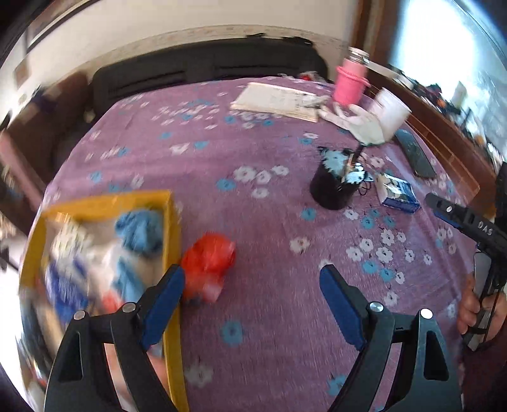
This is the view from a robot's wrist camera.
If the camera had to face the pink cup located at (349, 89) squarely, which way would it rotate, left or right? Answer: right
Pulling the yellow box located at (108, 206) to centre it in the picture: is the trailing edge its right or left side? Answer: left
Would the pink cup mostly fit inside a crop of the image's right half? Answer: yes
